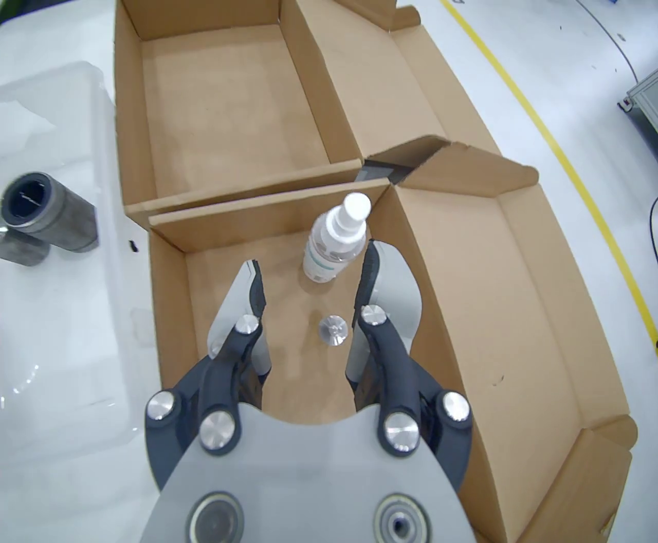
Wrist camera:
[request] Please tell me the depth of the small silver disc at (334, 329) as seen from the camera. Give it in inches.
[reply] 9.7 in.
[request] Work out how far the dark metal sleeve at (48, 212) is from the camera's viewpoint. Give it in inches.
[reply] 7.3 in.
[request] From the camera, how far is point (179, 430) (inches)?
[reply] 2.5 in.
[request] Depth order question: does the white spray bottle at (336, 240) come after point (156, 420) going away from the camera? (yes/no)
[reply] Yes.
